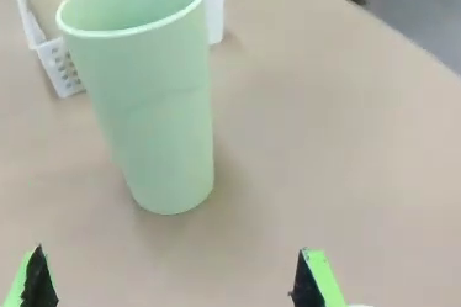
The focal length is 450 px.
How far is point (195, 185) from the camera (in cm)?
31.0
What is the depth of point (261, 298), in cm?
26.1
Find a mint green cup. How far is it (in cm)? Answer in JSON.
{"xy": [146, 68], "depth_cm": 23.2}
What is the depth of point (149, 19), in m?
0.293
